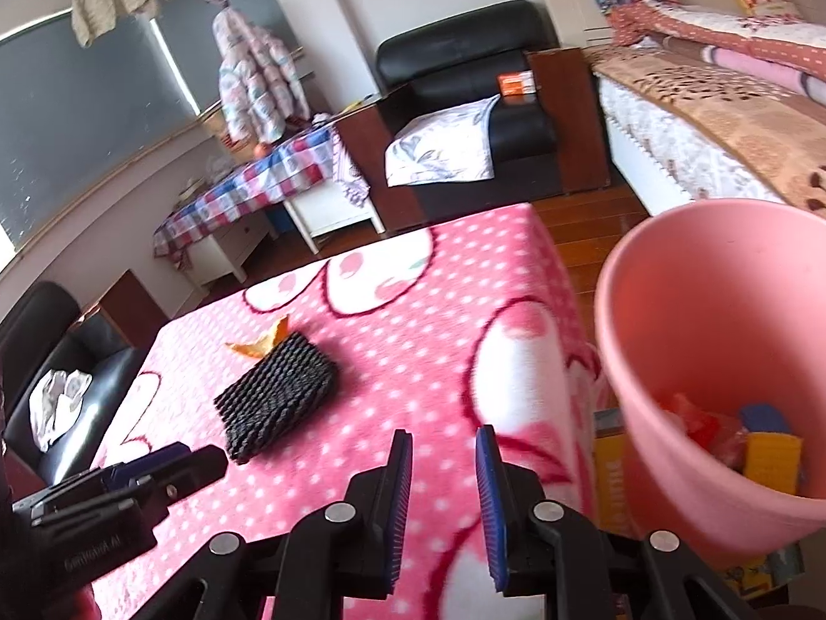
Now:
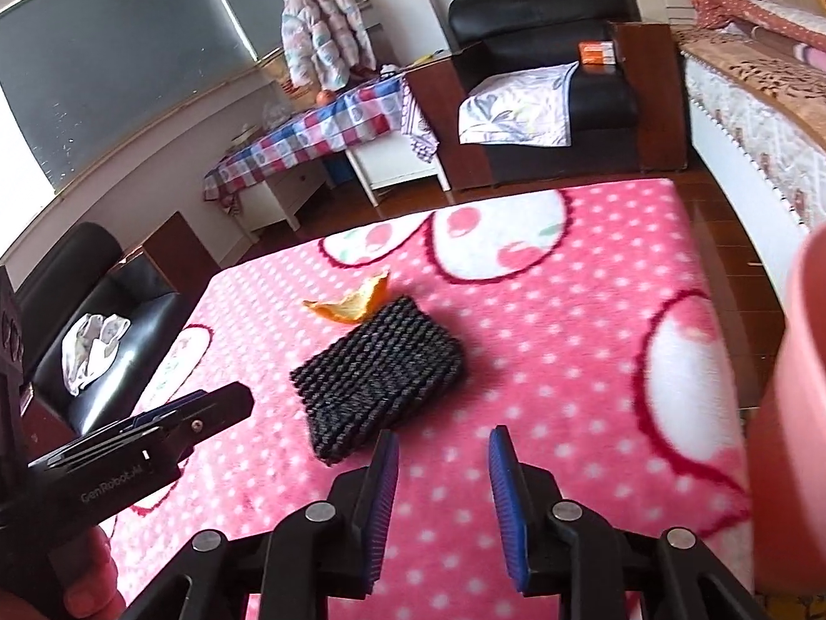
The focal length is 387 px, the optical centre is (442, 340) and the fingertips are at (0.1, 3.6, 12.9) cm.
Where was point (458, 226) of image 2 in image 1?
[347, 269]
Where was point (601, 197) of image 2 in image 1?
[463, 229]
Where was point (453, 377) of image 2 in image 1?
[325, 390]
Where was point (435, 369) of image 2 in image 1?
[312, 384]
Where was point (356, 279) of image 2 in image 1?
[269, 322]
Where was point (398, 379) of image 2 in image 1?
[287, 395]
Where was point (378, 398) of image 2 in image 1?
[271, 410]
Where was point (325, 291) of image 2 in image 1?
[246, 334]
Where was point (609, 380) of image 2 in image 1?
[444, 379]
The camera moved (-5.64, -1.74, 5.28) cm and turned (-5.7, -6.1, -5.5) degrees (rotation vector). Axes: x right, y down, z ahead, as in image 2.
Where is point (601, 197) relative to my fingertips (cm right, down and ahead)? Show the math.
In image 1: (463, 229)
Lens distortion: too large to triangulate
Depth: about 25.8 cm
Right of the camera: about 11.9 cm
Down from the camera: about -10.7 cm
Offset = (right, down, depth) - fingertips = (11.9, -10.7, 25.8) - (0.1, 3.6, 12.9) = (11.8, -14.3, 12.9) cm
Between the fingers? no
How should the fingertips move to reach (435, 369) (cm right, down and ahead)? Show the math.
In image 1: (312, 384)
Lens distortion: too large to triangulate
Depth: about 19.8 cm
Right of the camera = (x - centre x) * depth / focal length = (435 - 442) * 19.8 / 387 = -0.4 cm
Down from the camera = (y - centre y) * depth / focal length = (369 - 340) * 19.8 / 387 = 1.5 cm
Offset = (right, down, depth) - fingertips = (-0.4, 1.5, 19.8) - (0.1, 3.6, 12.9) = (-0.5, -2.1, 6.9) cm
Between the fingers? no
